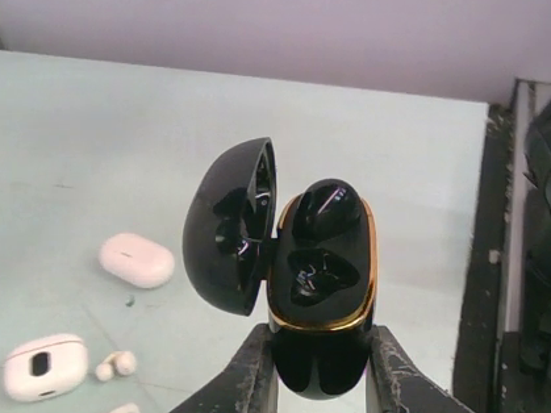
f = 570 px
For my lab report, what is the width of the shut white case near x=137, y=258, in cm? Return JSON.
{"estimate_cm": 3.7}
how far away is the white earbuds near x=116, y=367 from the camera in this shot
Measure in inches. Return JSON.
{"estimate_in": 15.6}
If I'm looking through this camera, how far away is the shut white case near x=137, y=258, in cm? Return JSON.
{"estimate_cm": 44.4}
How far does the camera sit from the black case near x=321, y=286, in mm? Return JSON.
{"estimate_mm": 120}
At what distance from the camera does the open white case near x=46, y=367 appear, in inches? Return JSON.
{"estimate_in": 14.7}
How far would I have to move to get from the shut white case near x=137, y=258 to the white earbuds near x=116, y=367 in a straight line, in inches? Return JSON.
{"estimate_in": 3.6}
